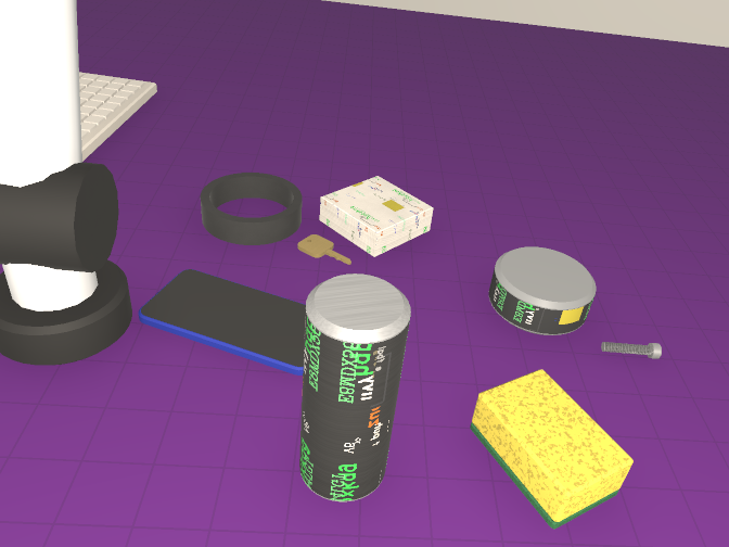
Along the viewing direction, how far away is point [312, 180], in cm? Just the number.
Answer: 69.8
Is it the bolt @ [634, 348] or the box @ [375, 215] that's farther from the camera?
Answer: box
The phone @ [230, 319]: less than 65 cm from camera? True or false?
Answer: True
Say which is more distant from the camera: the key @ [320, 247] or point [250, 343].
Answer: key @ [320, 247]
Please determine how far apart the phone @ [230, 319] and the key @ [320, 247] are. Answer in cm. Just the number.
Answer: 12.6
Relative to the camera, is point [567, 271] farther off than point [324, 221]? True or false?
Answer: False
Nearer to camera: point [110, 131], or point [559, 300]?
Answer: point [559, 300]
